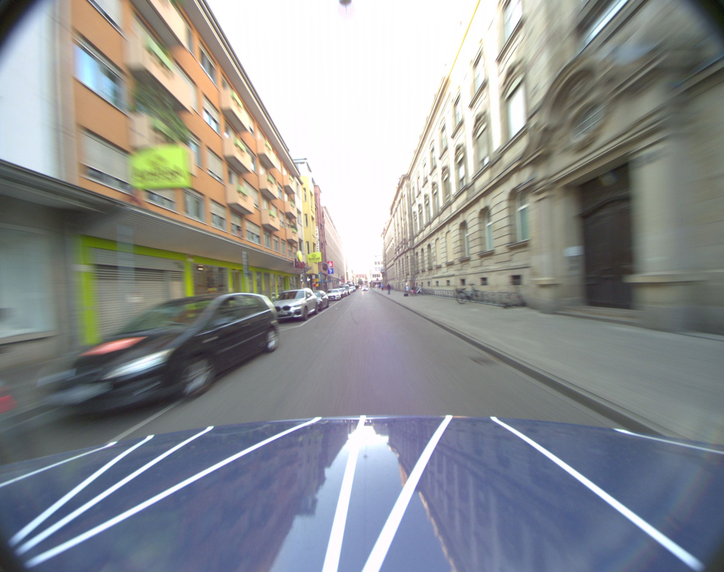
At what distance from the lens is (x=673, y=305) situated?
5335 millimetres

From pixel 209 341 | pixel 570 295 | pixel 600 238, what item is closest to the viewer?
pixel 209 341

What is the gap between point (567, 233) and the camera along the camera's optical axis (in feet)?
27.7

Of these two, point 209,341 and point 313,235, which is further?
point 313,235

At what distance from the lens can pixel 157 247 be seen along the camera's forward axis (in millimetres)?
9243

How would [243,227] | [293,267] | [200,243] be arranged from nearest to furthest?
[200,243] → [243,227] → [293,267]

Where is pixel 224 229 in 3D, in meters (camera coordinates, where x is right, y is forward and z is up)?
(-8.03, 14.73, 3.44)

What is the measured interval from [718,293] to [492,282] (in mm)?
9663

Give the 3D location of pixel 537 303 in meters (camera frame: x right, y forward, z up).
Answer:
(6.97, 10.19, -0.59)

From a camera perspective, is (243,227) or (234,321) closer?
(234,321)

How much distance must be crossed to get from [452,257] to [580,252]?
13628mm

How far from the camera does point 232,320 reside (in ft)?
20.2

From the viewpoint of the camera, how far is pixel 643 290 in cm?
579

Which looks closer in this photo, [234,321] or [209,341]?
[209,341]

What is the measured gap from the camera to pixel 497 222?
14125 mm

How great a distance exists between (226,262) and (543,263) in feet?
49.2

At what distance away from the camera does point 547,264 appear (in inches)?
352

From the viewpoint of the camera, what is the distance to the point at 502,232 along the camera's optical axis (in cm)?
1377

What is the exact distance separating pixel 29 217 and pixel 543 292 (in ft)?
48.9

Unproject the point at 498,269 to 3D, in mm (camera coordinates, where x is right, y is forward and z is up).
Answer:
(7416, 13926, 1043)

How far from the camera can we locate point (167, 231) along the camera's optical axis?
28.2 feet

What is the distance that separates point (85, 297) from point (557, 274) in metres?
14.7

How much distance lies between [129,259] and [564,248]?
1465cm
